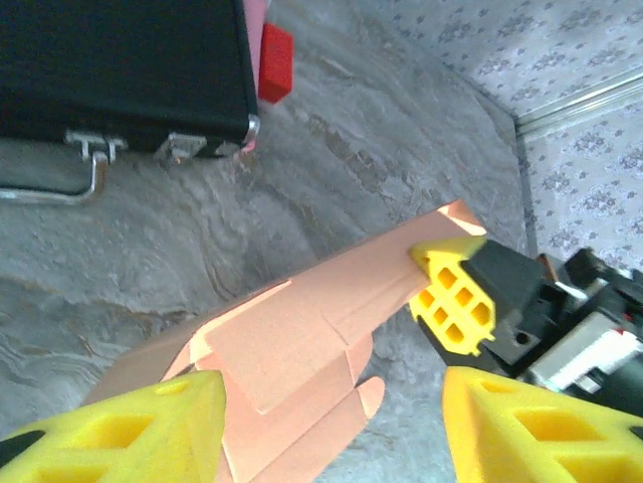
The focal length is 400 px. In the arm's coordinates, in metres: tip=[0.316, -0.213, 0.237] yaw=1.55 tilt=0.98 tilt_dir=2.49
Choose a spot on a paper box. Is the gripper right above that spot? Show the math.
Paper box: pixel (291, 347)
Going straight down, the gripper lands at: (109, 371)
Offset right in the picture ≈ 0.026 m
Offset up in the picture ≈ 0.012 m
Picture right, in the arm's axes = (cos(yaw), sin(yaw)) = (cos(1.55), sin(1.55)) = (0.021, 1.000)
Picture up, in the arm's axes = (-sin(yaw), cos(yaw)) = (-1.000, 0.021)
Move = offset right × picture right + offset up × picture up = 0.026 × (0.021, 1.000) + 0.012 × (-1.000, 0.021) = (-0.011, 0.026) m
Target = tip + move = (0.316, -0.213) + (-0.011, 0.026) = (0.305, -0.187) m
Distance to move = √((-0.011)² + 0.026²) = 0.028 m
Lined up (within 0.02 m)? 0.028 ≥ 0.02, so no
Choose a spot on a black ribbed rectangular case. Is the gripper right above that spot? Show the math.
Black ribbed rectangular case: pixel (137, 70)
Going straight down, the gripper lands at: (109, 371)
Offset right in the picture ≈ -0.026 m (as if seen from straight overhead; perspective puts the point's pixel right of the landing spot)
Offset up in the picture ≈ 0.173 m
Picture right, in the arm's axes = (cos(yaw), sin(yaw)) = (cos(1.55), sin(1.55)) = (0.021, 1.000)
Picture up, in the arm's axes = (-sin(yaw), cos(yaw)) = (-1.000, 0.021)
Move = offset right × picture right + offset up × picture up = -0.026 × (0.021, 1.000) + 0.173 × (-1.000, 0.021) = (-0.174, -0.022) m
Target = tip + move = (0.316, -0.213) + (-0.174, -0.022) = (0.142, -0.235) m
Distance to move = √((-0.174)² + (-0.022)²) = 0.175 m
Lined up (within 0.02 m)? 0.175 ≥ 0.02, so no
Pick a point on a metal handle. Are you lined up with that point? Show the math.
Metal handle: pixel (18, 195)
Going straight down, the gripper lands at: (109, 371)
Offset right in the picture ≈ -0.066 m
Offset up in the picture ≈ 0.100 m
Picture right, in the arm's axes = (cos(yaw), sin(yaw)) = (cos(1.55), sin(1.55)) = (0.021, 1.000)
Picture up, in the arm's axes = (-sin(yaw), cos(yaw)) = (-1.000, 0.021)
Move = offset right × picture right + offset up × picture up = -0.066 × (0.021, 1.000) + 0.100 × (-1.000, 0.021) = (-0.101, -0.064) m
Target = tip + move = (0.316, -0.213) + (-0.101, -0.064) = (0.215, -0.277) m
Distance to move = √((-0.101)² + (-0.064)²) = 0.120 m
Lined up (within 0.02 m)? 0.120 ≥ 0.02, so no
